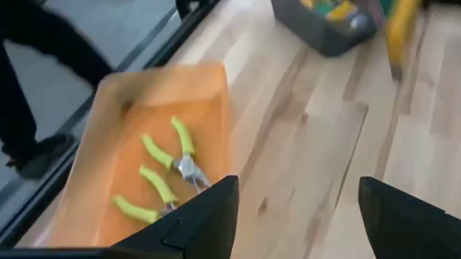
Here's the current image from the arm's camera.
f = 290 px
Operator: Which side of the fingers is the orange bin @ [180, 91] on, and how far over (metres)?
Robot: left 0.156
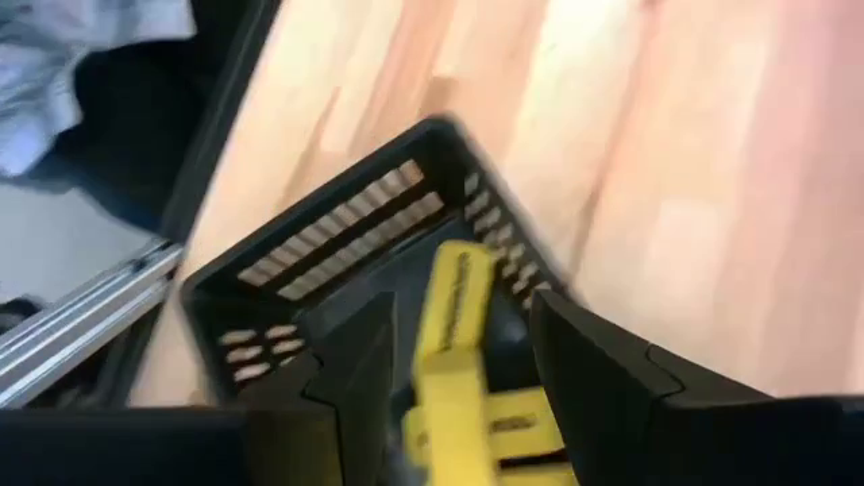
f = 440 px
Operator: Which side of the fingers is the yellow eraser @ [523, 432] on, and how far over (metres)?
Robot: right 0.023
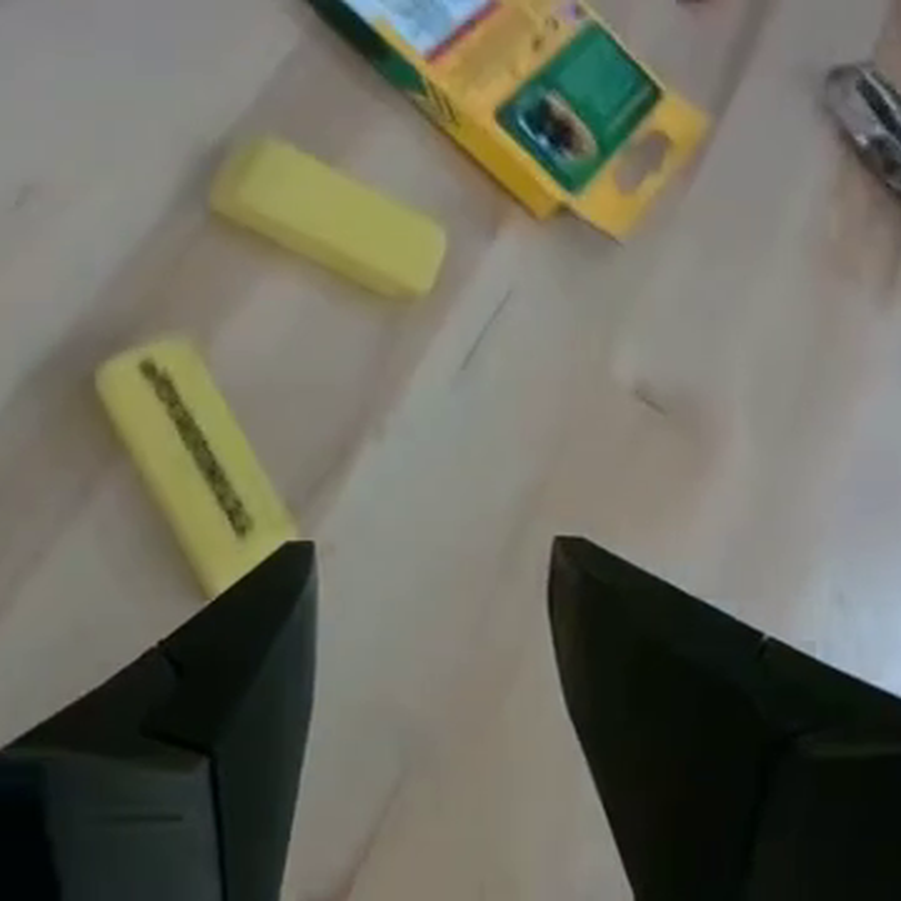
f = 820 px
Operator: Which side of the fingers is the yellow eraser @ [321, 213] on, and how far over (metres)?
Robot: left 0.023
